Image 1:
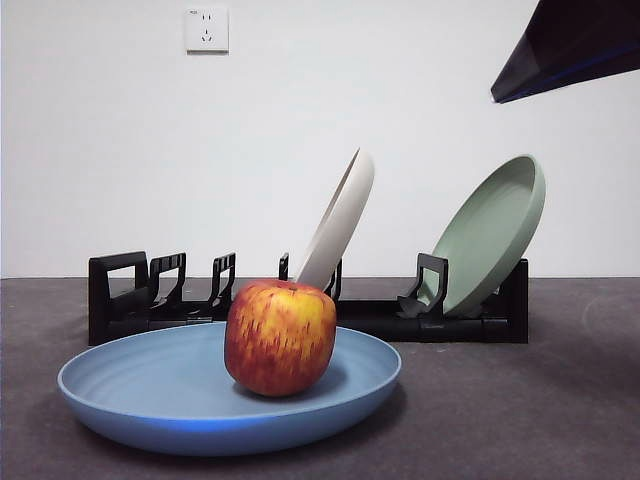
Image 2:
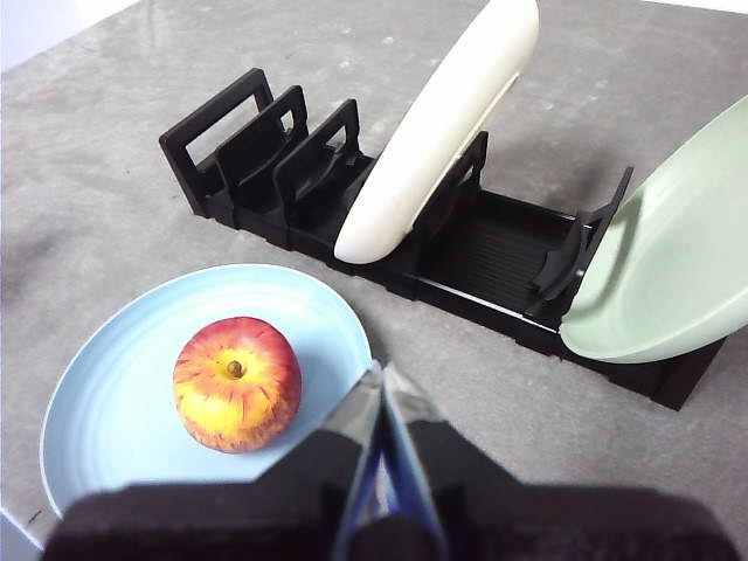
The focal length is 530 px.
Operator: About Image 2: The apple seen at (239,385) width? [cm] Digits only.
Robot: 6.7
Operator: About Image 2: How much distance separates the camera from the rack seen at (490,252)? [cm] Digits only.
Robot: 40.0
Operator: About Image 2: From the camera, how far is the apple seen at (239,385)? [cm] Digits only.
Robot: 27.5
